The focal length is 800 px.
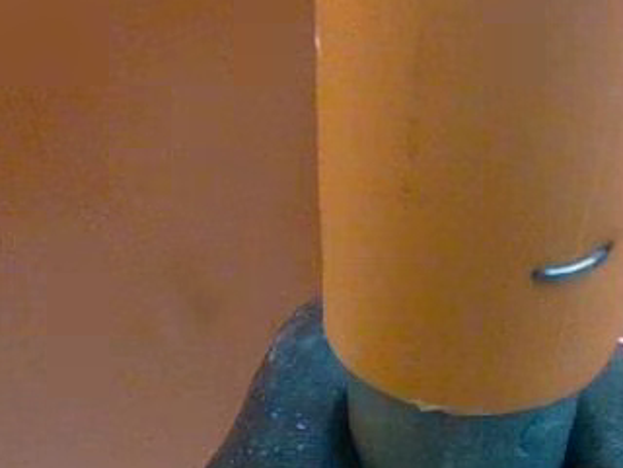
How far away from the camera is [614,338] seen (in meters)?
0.061

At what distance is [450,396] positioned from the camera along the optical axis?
5.8 centimetres

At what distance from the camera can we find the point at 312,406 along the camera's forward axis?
6.9 centimetres

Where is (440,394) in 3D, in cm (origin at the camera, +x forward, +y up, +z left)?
(5.8, -1.2, -1.0)

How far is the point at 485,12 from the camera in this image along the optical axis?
5.6cm

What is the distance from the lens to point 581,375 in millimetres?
59

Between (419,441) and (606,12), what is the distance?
0.034m

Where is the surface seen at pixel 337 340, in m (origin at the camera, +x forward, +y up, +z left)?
(0.063, -0.009, -0.002)

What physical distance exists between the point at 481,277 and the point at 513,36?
0.017 meters

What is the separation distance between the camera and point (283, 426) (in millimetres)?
67

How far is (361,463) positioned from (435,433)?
1.0 cm

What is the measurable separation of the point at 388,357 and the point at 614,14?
0.096ft

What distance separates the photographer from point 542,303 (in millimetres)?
55

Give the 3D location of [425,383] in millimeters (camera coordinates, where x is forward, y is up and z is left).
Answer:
(57, -11, -8)

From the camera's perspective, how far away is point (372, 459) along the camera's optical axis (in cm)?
6.5

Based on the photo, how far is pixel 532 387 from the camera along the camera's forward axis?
58 mm

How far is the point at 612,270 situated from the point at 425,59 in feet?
0.067
